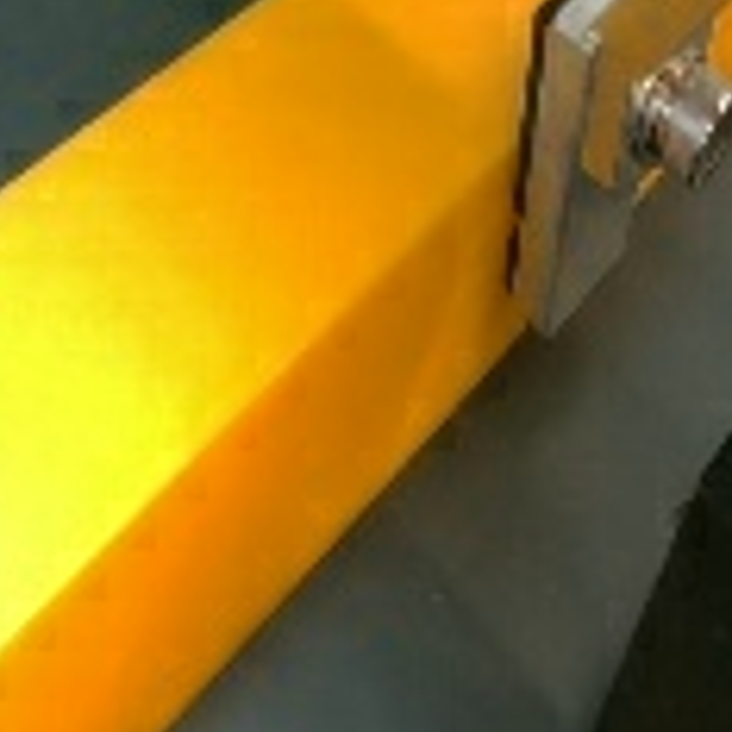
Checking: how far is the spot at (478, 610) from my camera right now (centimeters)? 13.1
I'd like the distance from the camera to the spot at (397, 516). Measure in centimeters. 13.7
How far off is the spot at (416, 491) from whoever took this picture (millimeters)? 139
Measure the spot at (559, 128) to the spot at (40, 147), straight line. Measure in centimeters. 9.8
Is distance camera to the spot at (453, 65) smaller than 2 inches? no
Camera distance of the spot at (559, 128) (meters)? 0.109
